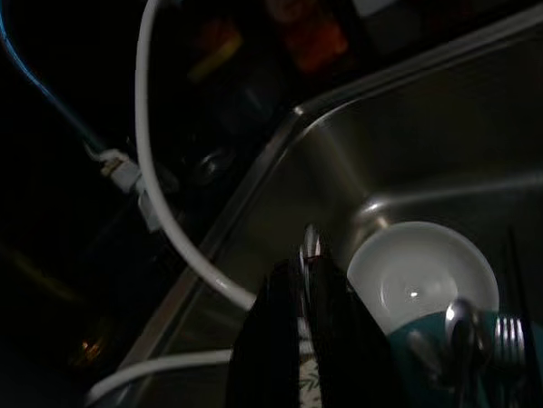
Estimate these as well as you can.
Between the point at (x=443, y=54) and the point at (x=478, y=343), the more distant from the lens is the point at (x=443, y=54).
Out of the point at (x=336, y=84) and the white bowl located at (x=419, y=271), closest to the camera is the white bowl located at (x=419, y=271).
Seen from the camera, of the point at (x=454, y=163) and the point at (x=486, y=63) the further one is the point at (x=454, y=163).
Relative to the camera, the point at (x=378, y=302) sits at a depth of 44 centimetres.
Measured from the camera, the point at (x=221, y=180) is 49 centimetres away.
